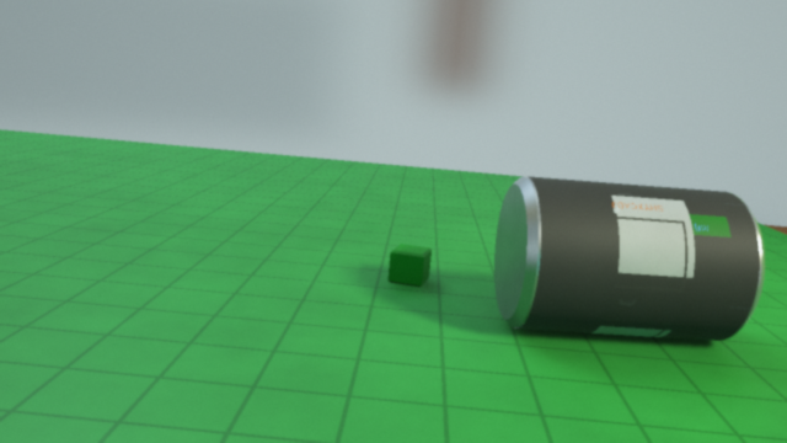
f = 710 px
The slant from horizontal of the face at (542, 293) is 75°.
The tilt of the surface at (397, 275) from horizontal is 89°.
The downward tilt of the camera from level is 11°.
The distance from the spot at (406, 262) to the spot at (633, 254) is 13.3 cm.
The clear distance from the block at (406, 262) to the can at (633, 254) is 4.2 cm.
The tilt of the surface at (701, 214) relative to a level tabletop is 39°.
